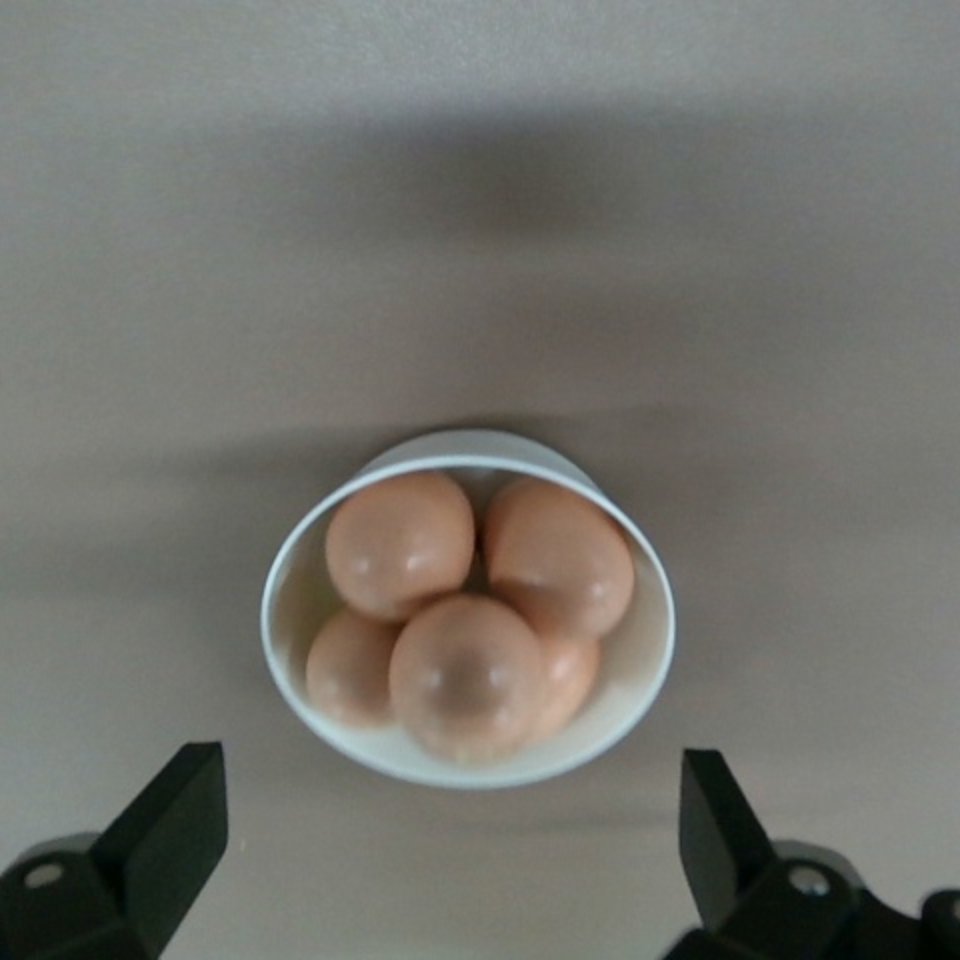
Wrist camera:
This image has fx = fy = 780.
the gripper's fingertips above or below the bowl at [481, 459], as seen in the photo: Below.
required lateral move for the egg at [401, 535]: Left.
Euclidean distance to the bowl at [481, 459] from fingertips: 3in.
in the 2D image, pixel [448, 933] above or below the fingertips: Below.
